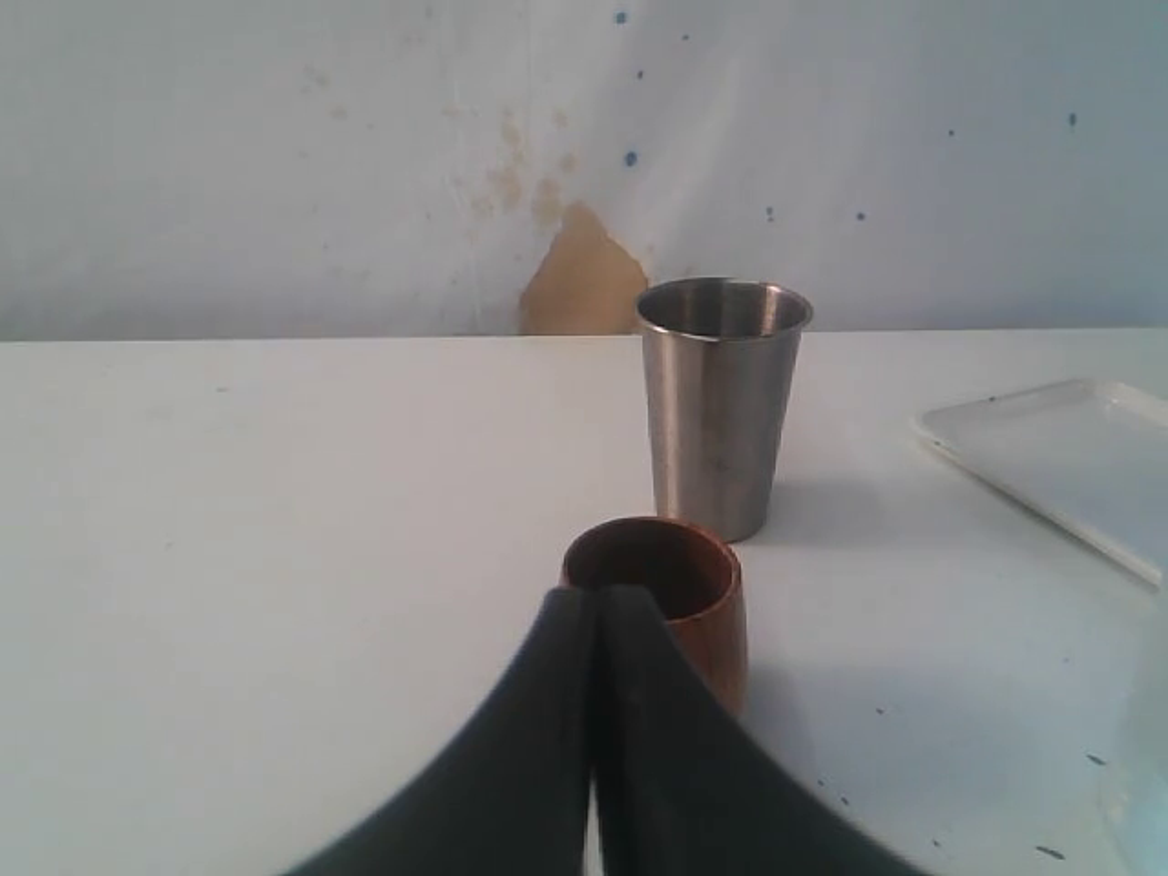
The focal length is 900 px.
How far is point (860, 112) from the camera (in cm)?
67.8
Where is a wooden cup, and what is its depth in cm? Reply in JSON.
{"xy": [709, 628], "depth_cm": 30.6}
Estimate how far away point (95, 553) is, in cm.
47.7
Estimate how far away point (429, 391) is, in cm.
64.9
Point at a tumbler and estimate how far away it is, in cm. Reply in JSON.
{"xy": [719, 409], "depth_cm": 43.9}
